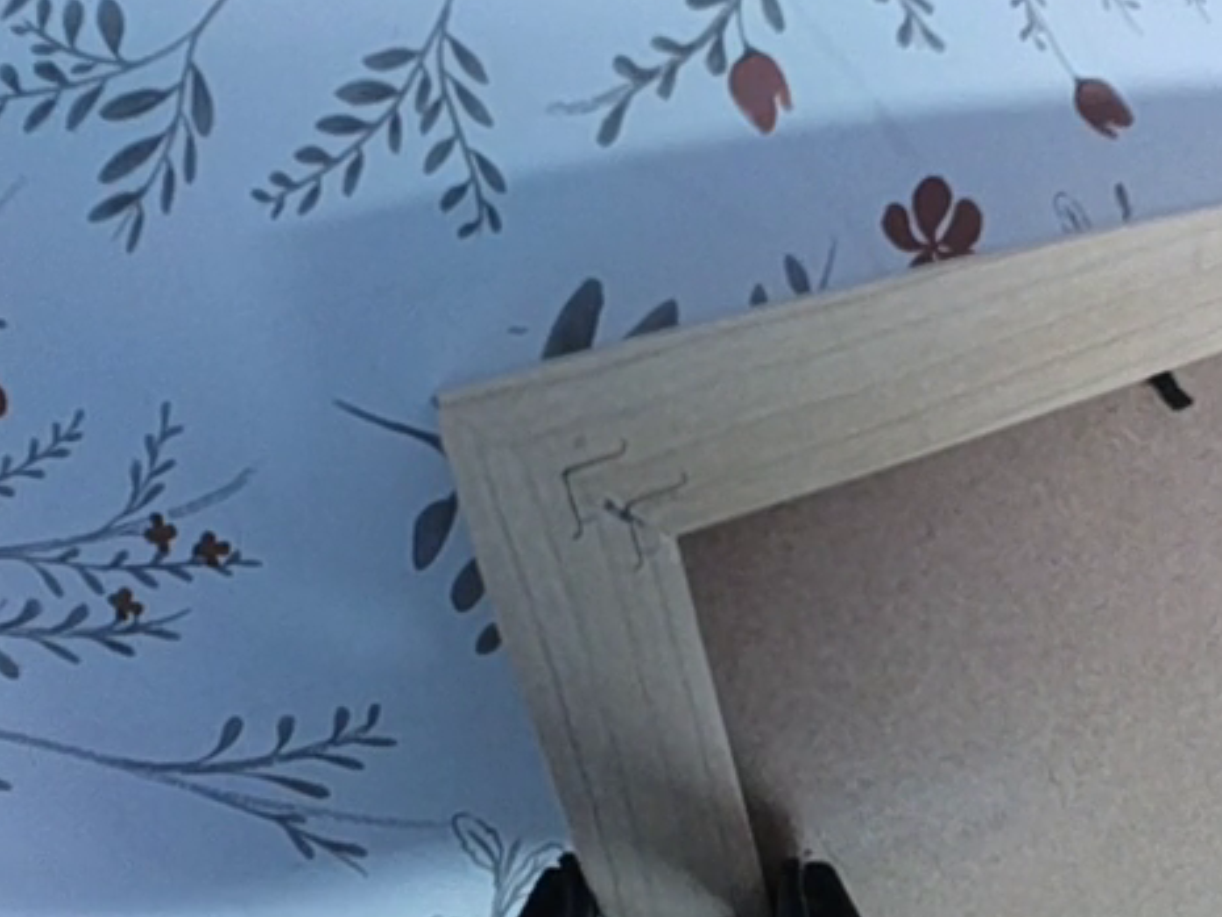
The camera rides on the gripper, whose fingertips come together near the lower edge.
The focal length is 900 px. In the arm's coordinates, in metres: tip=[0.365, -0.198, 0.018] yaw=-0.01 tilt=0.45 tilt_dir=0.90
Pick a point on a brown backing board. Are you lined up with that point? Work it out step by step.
Brown backing board: at (1139, 700)
Going straight down, the gripper lands at: (686, 904)
Error right in the picture ≈ 0.068 m
Error up in the picture ≈ 0.014 m
Picture right, in the arm's axes = (cos(yaw), sin(yaw)) = (cos(-0.01), sin(-0.01)) = (1.000, -0.010)
Picture up, in the arm's axes = (-sin(yaw), cos(yaw)) = (0.010, 1.000)
Move = error right × picture right + error up × picture up = 0.068 × (1.000, -0.010) + 0.014 × (0.010, 1.000) = (0.068, 0.013) m
Goal = tip + move = (0.365, -0.198) + (0.068, 0.013) = (0.433, -0.185) m
Distance to move = √(0.068² + 0.013²) = 0.069 m
Lined up (within 0.02 m)? 0.069 ≥ 0.02, so no
